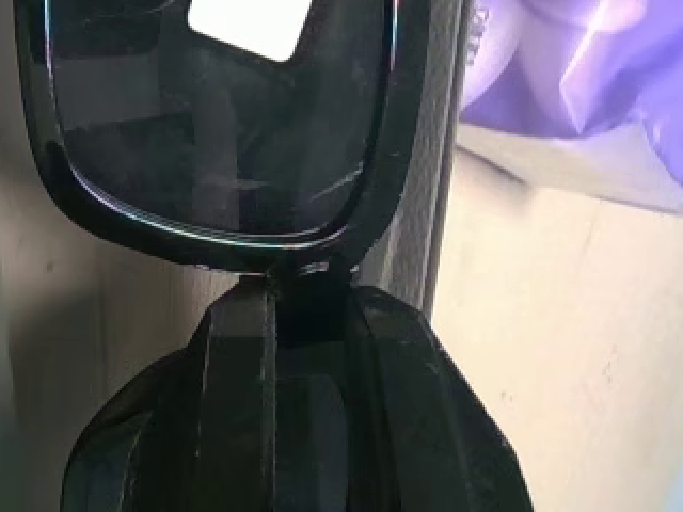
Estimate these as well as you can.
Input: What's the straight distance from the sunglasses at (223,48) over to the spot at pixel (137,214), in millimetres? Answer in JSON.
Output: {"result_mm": 23}
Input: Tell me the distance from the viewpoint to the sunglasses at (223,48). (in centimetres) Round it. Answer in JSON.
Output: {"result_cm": 10}
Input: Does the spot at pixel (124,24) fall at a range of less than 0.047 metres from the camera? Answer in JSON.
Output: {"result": false}
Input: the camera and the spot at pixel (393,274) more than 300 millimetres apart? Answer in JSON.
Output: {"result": false}
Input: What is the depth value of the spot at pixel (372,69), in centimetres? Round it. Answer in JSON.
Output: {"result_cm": 11}
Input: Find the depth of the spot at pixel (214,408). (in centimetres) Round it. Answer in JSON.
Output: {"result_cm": 9}
